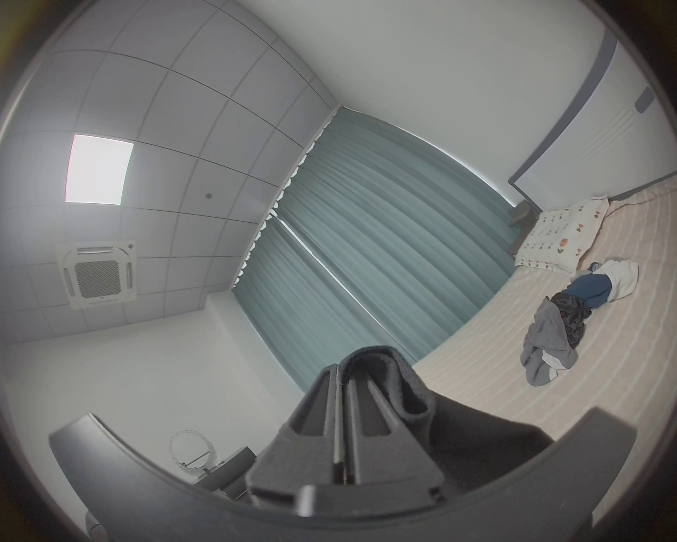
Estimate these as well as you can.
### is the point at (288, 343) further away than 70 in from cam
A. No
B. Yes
B

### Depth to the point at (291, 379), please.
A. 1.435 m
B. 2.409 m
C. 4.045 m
B

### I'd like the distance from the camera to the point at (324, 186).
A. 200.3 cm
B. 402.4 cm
A

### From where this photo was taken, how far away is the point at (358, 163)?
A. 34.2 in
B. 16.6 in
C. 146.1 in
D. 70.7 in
D

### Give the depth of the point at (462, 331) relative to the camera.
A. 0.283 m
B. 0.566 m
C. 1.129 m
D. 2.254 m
C

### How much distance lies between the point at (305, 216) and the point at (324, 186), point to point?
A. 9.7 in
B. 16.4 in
B

